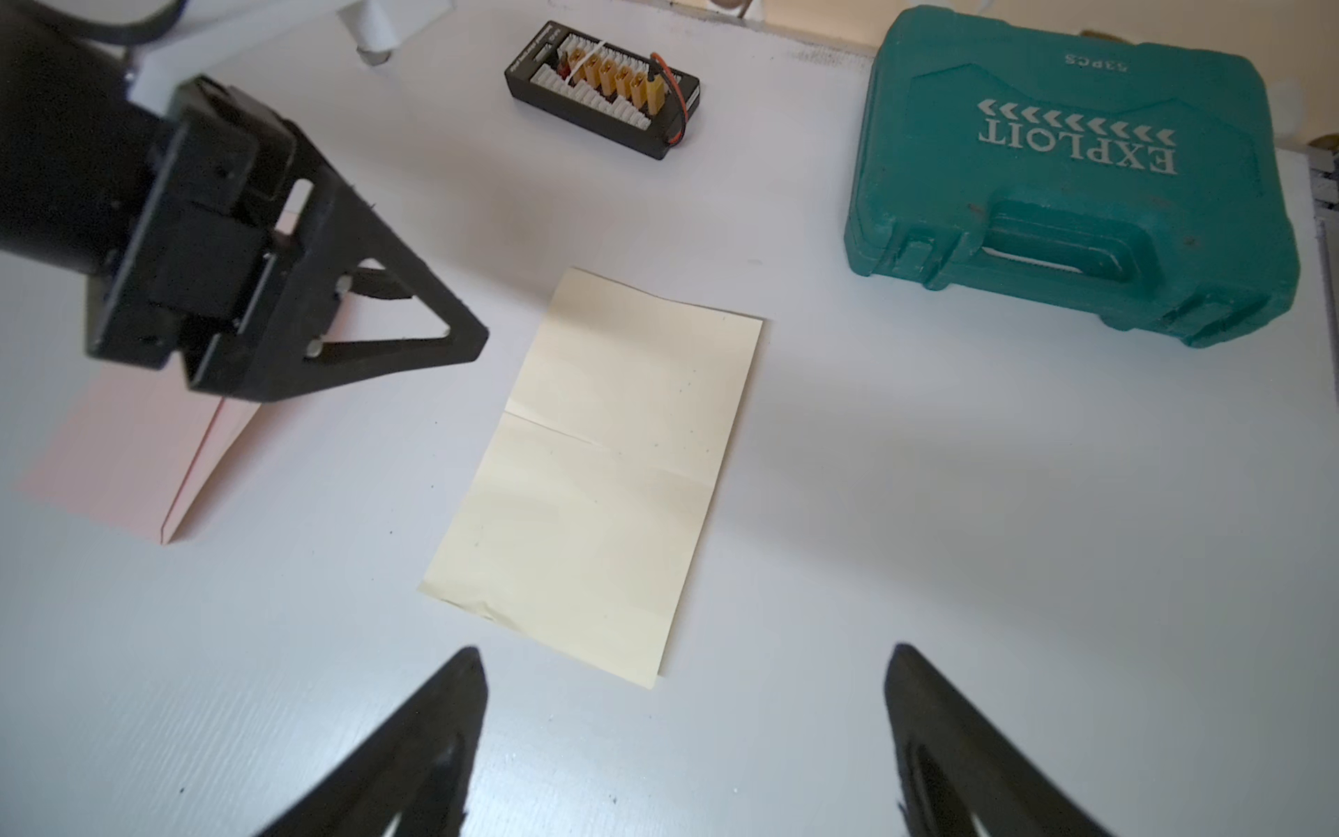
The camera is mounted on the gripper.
Operator: If an object at the centre and the envelope were listed from right to left, would the envelope be listed after or before the centre object?
a: before
b: after
Robot: b
Operator: If the envelope is the target, which direction of camera turn would worsen the aim, left or right?
a: left
b: right
Robot: b
